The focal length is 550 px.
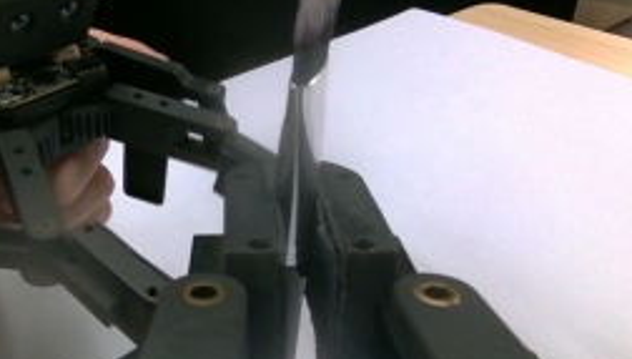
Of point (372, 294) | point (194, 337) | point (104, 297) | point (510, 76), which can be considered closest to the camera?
point (194, 337)

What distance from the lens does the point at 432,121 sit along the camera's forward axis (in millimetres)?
420

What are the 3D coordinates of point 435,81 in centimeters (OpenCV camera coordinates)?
(9.7, -8.2, 47.0)

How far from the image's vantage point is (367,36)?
571mm

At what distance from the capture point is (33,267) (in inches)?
5.52

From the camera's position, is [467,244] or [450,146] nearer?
[467,244]

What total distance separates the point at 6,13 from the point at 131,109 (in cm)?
5.2

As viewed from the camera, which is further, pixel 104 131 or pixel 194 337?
pixel 104 131

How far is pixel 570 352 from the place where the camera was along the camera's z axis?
0.254m

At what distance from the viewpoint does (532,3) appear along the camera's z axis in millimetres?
1234

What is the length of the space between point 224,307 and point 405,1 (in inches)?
40.39

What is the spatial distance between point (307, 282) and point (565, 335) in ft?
0.696

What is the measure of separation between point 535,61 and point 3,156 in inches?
16.91

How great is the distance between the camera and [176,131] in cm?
19.1

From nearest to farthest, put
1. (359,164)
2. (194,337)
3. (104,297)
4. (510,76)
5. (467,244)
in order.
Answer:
1. (194,337)
2. (104,297)
3. (467,244)
4. (359,164)
5. (510,76)

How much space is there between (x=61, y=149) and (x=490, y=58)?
394 mm

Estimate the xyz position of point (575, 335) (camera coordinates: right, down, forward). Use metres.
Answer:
(0.114, 0.069, 0.261)

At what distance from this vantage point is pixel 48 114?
179mm

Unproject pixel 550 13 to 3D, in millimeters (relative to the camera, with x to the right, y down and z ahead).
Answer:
(515, -369, 1282)

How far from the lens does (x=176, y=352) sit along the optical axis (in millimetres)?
52

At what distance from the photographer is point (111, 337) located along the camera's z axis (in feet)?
0.930

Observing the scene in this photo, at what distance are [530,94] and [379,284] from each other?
1.294 ft

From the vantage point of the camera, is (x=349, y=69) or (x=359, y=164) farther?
(x=349, y=69)
